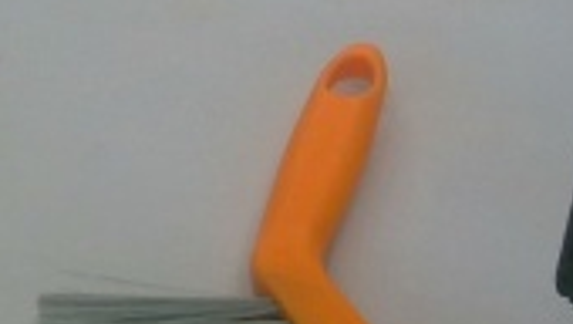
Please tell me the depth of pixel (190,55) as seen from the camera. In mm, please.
About 295mm from the camera.
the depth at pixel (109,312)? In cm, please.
Looks like 19.4cm.
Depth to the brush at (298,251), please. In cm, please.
The depth is 20.1cm.
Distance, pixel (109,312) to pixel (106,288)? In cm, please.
Best guess: 1.6cm.
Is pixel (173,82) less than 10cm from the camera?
No
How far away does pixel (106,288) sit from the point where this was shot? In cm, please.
The depth is 20.8cm.
